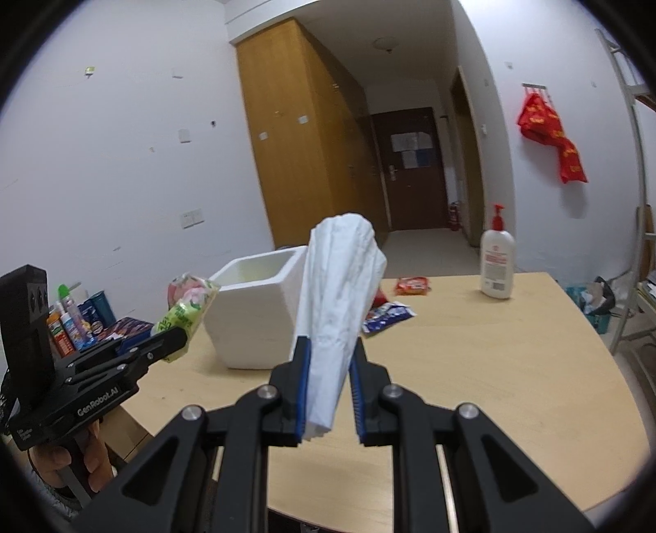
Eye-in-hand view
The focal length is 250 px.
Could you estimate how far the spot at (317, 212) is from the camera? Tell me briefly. The spot at (317, 212) appears at a camera distance of 181.9 centimeters.
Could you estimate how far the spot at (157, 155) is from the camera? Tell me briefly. The spot at (157, 155) appears at a camera distance of 101.1 centimeters.
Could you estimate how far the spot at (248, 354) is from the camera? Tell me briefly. The spot at (248, 354) appears at a camera distance of 39.6 centimeters.
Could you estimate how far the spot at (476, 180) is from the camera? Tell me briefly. The spot at (476, 180) appears at a camera distance of 238.7 centimeters.
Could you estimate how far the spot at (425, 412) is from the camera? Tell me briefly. The spot at (425, 412) appears at a camera distance of 6.7 centimeters.
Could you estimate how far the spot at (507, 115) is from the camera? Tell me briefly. The spot at (507, 115) appears at a camera distance of 98.6 centimeters.
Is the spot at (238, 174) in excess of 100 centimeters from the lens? yes
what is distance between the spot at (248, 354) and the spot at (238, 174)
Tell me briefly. The spot at (238, 174) lies at a distance from the spot at (248, 354) of about 161.4 centimeters.
